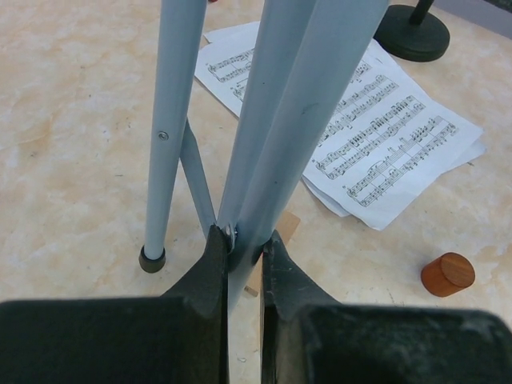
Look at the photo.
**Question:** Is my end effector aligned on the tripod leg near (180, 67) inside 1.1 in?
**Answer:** No

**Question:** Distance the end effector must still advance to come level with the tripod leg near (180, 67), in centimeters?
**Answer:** Around 3.4 cm

